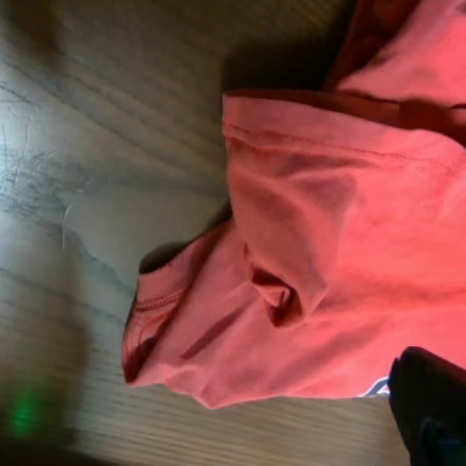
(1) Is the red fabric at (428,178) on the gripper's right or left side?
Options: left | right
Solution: right
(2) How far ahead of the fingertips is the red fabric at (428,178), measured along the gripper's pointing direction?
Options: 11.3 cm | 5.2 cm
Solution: 11.3 cm
